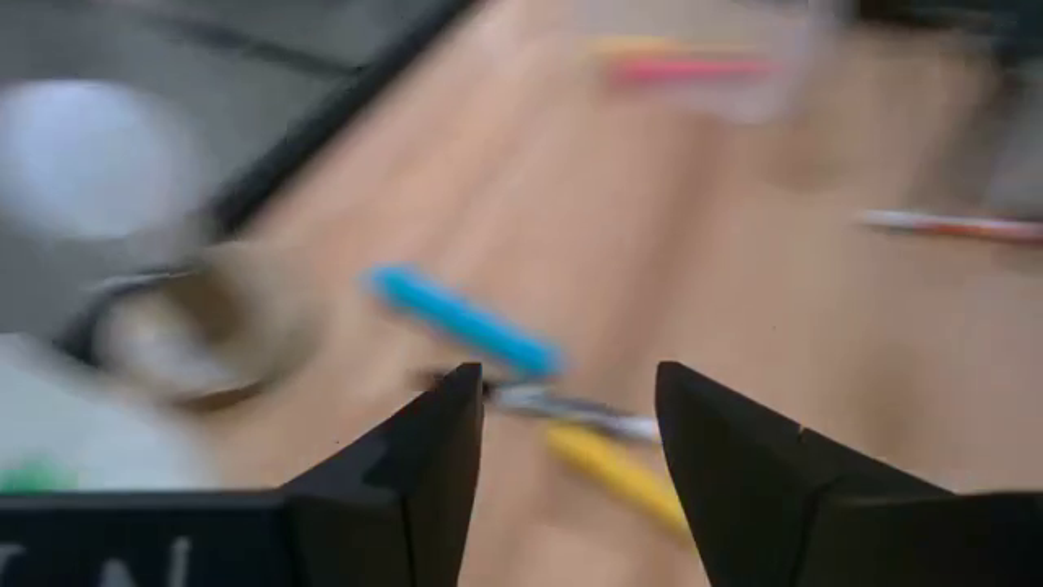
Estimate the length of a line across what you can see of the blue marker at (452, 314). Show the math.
Physical size ≈ 11.9 cm
Edges: (374, 272), (558, 371)
Size in pixels = √((558 − 374)² + (371 − 272)²) = 209 px
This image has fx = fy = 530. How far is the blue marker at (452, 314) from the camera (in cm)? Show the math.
Distance = focal length × physical size ÷ size in pixels = 530 × 11.9 ÷ 209 = 30.2 cm
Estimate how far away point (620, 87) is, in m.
0.427
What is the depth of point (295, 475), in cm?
25.2
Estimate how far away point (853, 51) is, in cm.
44.8
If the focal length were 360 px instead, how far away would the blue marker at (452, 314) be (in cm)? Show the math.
Distance = focal length × physical size ÷ size in pixels = 360 × 11.9 ÷ 209 = 20.5 cm
